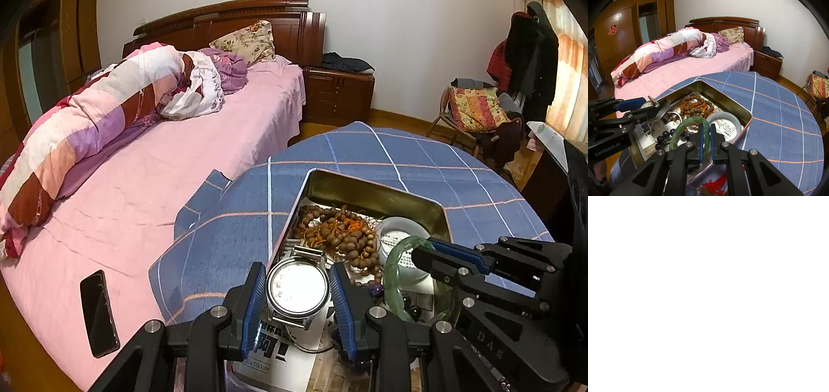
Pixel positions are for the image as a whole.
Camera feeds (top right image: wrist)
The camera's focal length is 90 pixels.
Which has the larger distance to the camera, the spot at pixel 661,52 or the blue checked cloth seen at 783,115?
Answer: I think the spot at pixel 661,52.
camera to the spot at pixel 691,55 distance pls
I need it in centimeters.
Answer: Depth: 88.1 centimeters.
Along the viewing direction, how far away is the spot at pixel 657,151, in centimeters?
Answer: I'd estimate 6.3 centimeters.
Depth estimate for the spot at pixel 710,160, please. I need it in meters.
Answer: Roughly 0.131 meters.
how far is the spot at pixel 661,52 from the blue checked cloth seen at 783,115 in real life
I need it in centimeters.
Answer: Straight line: 94.5 centimeters.
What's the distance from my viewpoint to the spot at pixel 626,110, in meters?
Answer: Close to 0.111 meters.
